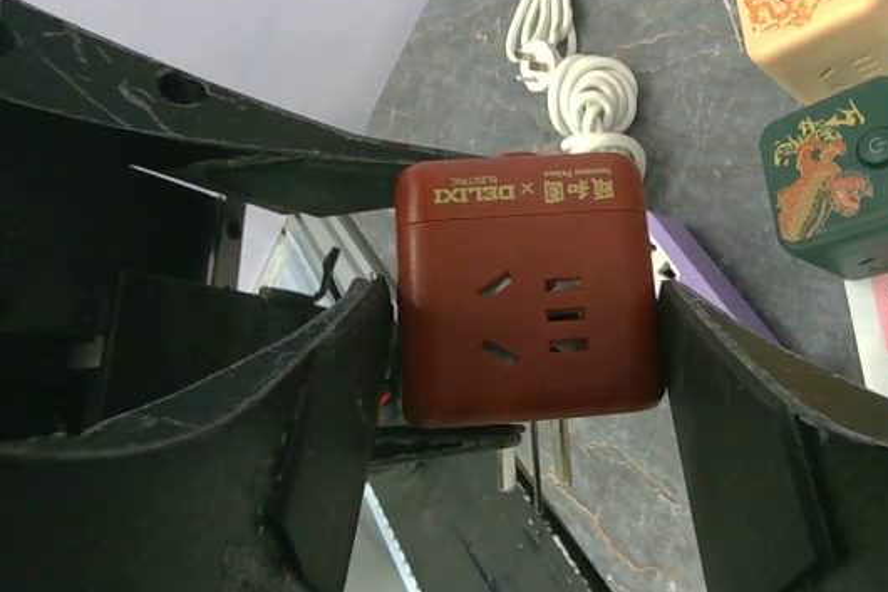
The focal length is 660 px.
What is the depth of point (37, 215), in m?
0.13
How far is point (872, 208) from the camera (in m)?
0.22
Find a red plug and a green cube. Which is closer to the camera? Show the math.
Red plug: at (526, 292), depth ≈ 13.8 cm
Green cube: at (868, 192), depth ≈ 22.3 cm
Comparison: 13.8 < 22.3
Closer: red plug
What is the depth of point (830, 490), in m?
0.06
